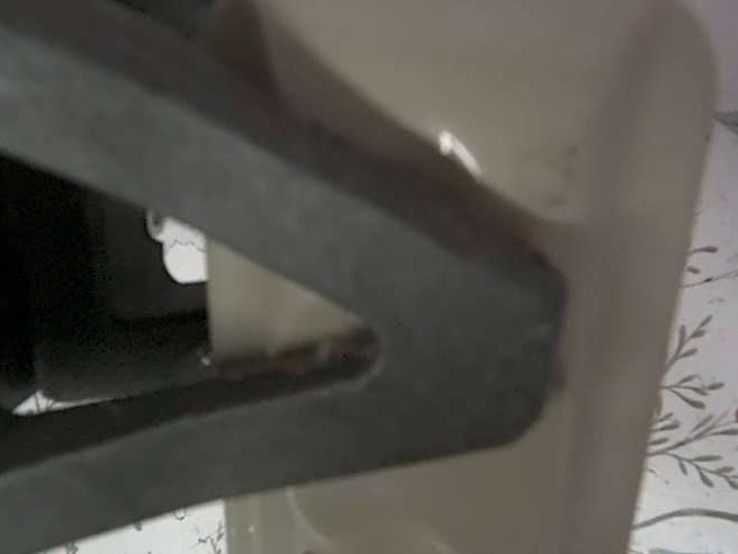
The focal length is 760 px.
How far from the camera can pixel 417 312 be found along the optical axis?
0.203 feet

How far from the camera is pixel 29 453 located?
7.1 centimetres

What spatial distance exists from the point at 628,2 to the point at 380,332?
33mm

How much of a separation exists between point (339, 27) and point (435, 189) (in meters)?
0.01

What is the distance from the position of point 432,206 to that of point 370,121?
0.01m

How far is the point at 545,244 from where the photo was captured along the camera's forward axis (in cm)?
6.5

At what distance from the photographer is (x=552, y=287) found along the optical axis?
0.201 feet

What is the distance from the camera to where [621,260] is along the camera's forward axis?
67 millimetres

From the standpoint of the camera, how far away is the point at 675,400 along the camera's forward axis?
0.22 m

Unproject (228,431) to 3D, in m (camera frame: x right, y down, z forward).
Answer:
(-0.013, 0.013, 0.068)

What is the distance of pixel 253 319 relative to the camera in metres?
0.07

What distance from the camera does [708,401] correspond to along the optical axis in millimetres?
216

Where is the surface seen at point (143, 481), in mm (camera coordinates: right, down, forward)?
(-21, 18, 70)

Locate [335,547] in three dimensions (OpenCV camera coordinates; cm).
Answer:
(-0.4, 2.8, 8.1)

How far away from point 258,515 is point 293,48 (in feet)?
0.15

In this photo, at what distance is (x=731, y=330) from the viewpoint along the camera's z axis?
21.4 cm
